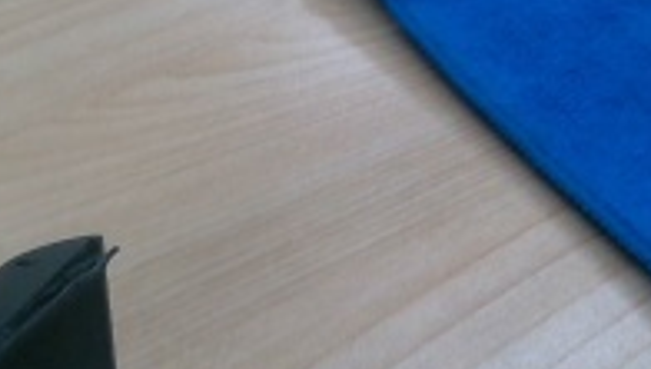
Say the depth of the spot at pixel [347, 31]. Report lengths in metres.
0.229 m
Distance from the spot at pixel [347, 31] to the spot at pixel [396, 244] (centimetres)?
8.2 cm
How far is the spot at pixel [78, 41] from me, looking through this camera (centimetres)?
22.9 cm
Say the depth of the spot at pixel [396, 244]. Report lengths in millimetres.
176 mm
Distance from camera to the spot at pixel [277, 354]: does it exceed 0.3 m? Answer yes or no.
no
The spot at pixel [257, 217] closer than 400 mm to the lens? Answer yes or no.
yes
